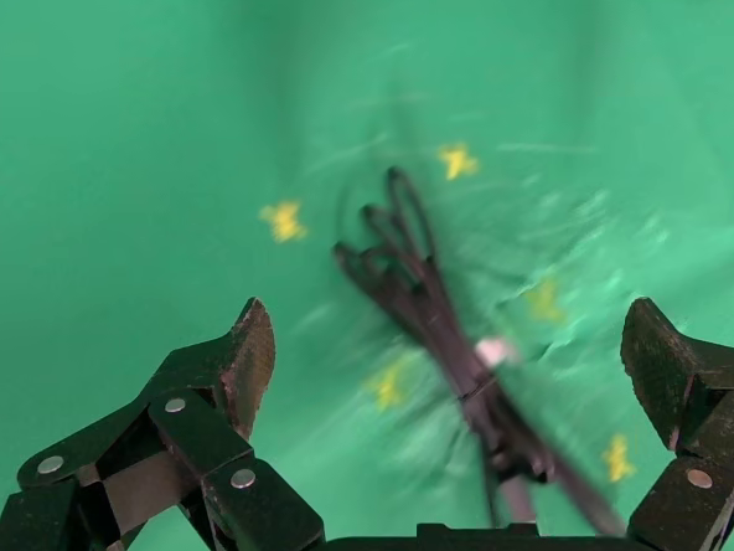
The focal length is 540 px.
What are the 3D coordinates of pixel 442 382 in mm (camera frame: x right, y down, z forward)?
(28, 39, 197)

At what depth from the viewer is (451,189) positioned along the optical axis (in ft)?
0.674

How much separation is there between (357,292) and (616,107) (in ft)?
0.429

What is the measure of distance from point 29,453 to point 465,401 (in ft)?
0.485

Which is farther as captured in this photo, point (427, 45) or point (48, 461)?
point (427, 45)

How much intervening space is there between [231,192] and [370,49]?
77 millimetres

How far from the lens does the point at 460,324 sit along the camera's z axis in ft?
0.653

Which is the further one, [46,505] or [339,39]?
[339,39]

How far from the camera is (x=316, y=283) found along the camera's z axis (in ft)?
0.651

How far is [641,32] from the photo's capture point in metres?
0.220

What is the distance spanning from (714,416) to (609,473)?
12.2cm

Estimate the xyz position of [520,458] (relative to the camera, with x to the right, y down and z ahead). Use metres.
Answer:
(0.056, 0.067, 0.193)

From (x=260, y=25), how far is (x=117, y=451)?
0.555 ft

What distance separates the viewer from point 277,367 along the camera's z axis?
193mm

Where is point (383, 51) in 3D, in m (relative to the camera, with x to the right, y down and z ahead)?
(0.007, -0.087, 0.211)

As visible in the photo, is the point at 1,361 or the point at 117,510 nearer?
the point at 117,510

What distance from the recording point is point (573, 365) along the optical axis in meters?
0.200

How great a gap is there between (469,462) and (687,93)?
0.579ft

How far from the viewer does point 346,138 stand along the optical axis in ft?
0.676

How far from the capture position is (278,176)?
0.665ft

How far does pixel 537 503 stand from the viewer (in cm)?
19.2
